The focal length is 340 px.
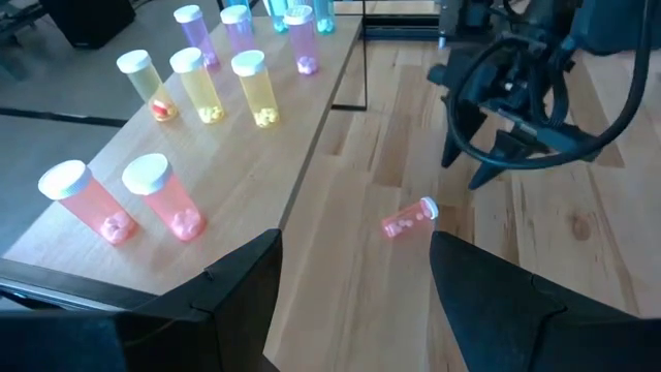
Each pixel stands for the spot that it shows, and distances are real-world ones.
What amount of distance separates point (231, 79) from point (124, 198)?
0.17 metres

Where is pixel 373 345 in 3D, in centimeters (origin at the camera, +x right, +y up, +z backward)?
(3.9, -15.1, -32.1)

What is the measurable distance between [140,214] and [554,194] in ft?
1.43

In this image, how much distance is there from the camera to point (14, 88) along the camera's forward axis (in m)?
2.50

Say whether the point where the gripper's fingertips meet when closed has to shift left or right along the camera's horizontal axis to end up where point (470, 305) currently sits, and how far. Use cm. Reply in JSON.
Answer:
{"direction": "right", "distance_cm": 2.5}

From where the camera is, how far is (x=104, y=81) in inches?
95.68

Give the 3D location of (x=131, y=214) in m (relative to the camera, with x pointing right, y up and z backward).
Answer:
(-0.154, -0.020, -0.255)

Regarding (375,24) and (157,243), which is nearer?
(157,243)

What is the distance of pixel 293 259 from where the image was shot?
1.254 feet

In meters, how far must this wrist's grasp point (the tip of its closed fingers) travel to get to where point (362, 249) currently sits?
0.28

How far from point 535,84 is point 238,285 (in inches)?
12.37

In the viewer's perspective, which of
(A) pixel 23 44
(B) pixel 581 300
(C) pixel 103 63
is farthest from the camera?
(A) pixel 23 44

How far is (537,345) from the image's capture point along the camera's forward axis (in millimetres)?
62

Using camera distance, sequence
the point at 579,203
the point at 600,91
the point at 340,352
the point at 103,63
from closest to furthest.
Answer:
1. the point at 340,352
2. the point at 579,203
3. the point at 600,91
4. the point at 103,63

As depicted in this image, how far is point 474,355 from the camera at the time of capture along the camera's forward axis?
83mm

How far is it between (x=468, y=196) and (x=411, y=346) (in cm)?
19.1

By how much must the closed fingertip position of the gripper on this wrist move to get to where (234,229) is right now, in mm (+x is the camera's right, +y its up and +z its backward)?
(-79, -10, -125)

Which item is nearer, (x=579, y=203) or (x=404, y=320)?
(x=404, y=320)

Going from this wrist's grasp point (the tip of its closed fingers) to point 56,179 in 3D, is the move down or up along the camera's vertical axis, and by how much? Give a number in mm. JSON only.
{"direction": "up", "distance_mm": 25}

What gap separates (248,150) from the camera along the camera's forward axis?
28.7cm

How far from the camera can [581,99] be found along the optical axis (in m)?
0.49

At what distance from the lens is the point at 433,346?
0.31m

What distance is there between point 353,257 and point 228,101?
213 mm

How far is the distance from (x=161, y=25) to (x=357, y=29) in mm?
3225

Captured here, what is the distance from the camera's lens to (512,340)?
0.07 meters

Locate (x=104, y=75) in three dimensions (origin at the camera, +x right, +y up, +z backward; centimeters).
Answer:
(-171.1, 84.8, -248.7)

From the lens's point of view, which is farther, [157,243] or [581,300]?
[157,243]
